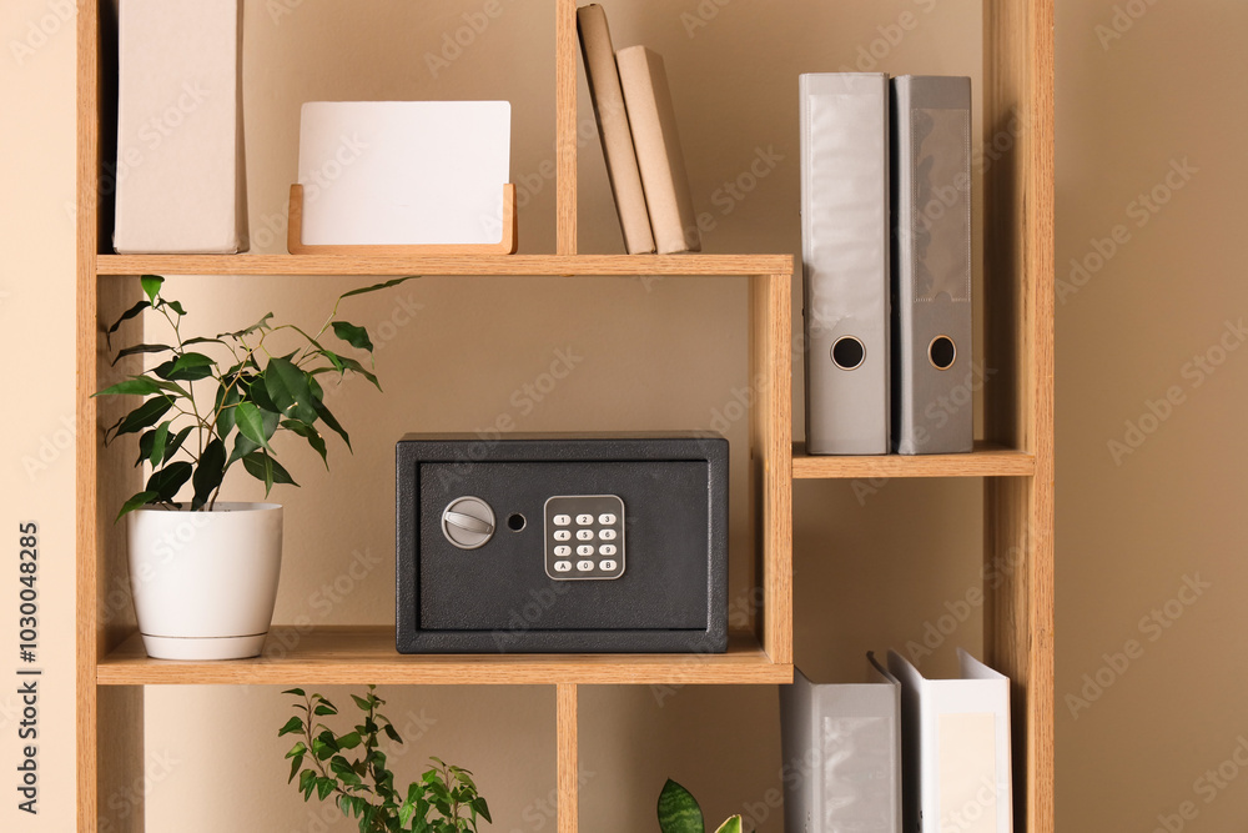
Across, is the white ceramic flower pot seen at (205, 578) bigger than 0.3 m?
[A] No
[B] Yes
[A] No
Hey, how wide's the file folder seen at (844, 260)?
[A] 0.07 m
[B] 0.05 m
[A] 0.07 m
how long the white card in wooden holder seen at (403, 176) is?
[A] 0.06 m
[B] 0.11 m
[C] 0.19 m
[C] 0.19 m
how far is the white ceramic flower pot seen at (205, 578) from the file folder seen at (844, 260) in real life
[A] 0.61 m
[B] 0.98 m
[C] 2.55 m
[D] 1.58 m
[A] 0.61 m
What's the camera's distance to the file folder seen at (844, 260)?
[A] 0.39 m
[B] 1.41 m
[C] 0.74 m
[B] 1.41 m
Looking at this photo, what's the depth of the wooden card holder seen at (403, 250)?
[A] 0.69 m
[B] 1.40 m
[B] 1.40 m
